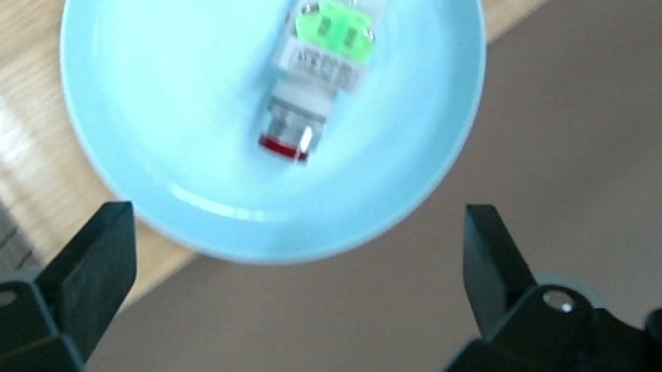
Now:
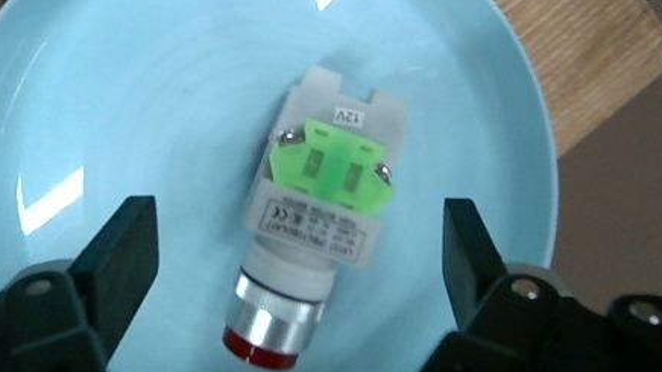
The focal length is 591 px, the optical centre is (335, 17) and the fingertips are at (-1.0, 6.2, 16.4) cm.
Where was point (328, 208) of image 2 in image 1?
[333, 57]
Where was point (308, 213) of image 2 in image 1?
[320, 59]
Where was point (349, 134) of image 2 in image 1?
[348, 9]
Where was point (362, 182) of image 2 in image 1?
[356, 41]
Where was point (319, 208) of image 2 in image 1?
[327, 56]
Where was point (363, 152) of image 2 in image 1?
[357, 21]
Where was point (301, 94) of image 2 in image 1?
out of view
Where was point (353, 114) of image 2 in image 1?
out of view
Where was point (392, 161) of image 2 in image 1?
[376, 30]
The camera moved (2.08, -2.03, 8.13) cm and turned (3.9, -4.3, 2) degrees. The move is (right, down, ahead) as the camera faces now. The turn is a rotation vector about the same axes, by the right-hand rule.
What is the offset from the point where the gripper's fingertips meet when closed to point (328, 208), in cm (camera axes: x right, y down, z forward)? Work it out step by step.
In image 1: (333, 57)
Lens distortion: small
Without the rotation = (333, 57) rotated by (-3.9, 4.3, -2) degrees = (380, 97)
Parallax in y = 97 − 208 = -111 px
Pixels from centre = 97 − 17 = 80 px
Depth = (focal length × move down − pixels from centre × move ahead) / parallax = (591 × (-2.03) − 80 × 8.13) / (-111) = (-1199.73 − 650.4) / (-111) = -1850.13 / (-111) = 16.7 cm
Right of the camera = (x − centre x) × depth / focal length = (328 − 335) × 16.7 / 591 = -0.2 cm
Down from the camera = (y − centre y) × depth / focal length = (208 − 17) × 16.7 / 591 = 5.4 cm
From the fingertips = (right, down, depth) − fingertips = (-0.2, 5.4, 16.7) − (-1.0, 6.2, 16.4) = (0.8, -0.8, 0.3) cm
Between the fingers? yes
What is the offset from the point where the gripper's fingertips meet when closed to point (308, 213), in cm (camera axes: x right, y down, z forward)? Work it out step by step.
In image 1: (320, 59)
Lens distortion: small
Without the rotation = (320, 59) rotated by (-3.9, 4.3, -2) degrees = (367, 99)
Parallax in y = 99 − 213 = -114 px
Pixels from centre = 99 − 17 = 82 px
Depth = (focal length × move down − pixels from centre × move ahead) / parallax = (591 × (-2.03) − 82 × 8.13) / (-114) = (-1199.73 − 666.66) / (-114) = -1866.39 / (-114) = 16.4 cm
Right of the camera = (x − centre x) × depth / focal length = (308 − 335) × 16.4 / 591 = -0.7 cm
Down from the camera = (y − centre y) × depth / focal length = (213 − 17) × 16.4 / 591 = 5.4 cm
From the fingertips = (right, down, depth) − fingertips = (-0.7, 5.4, 16.4) − (-1.0, 6.2, 16.4) = (0.3, -0.8, 0.0) cm
Between the fingers? yes
